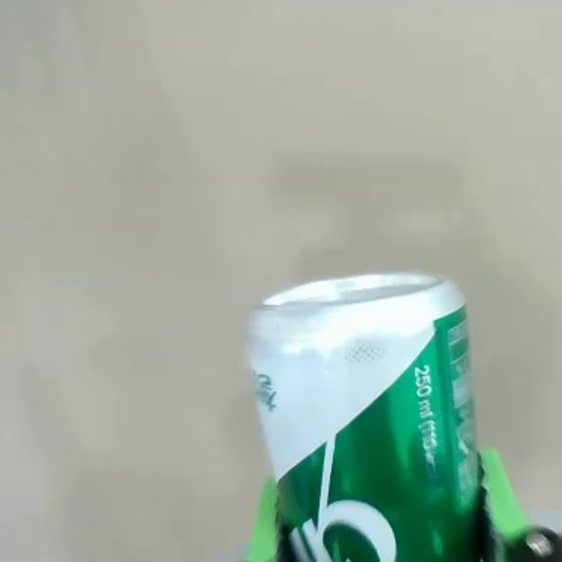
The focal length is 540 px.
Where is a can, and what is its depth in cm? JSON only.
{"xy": [359, 359], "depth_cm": 10.7}
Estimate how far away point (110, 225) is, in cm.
22.7
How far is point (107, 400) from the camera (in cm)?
24.9
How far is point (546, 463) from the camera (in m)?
0.270
